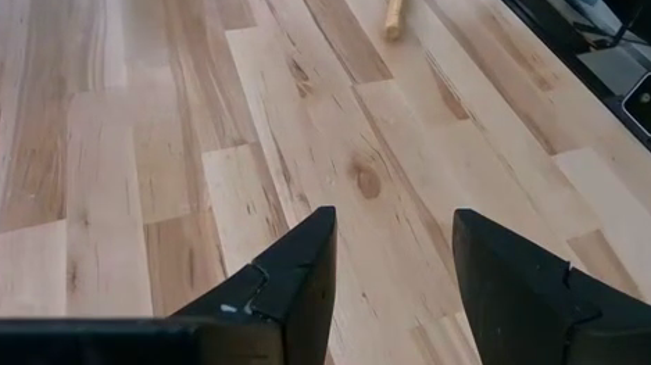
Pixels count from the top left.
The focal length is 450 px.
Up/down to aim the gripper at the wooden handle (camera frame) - up
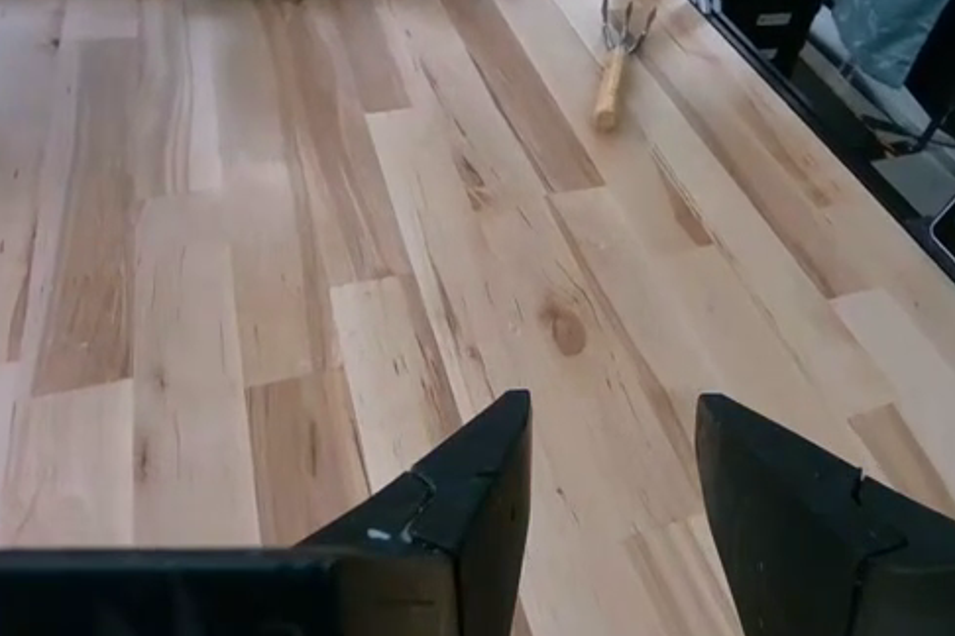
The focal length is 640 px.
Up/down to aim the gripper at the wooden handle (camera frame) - up
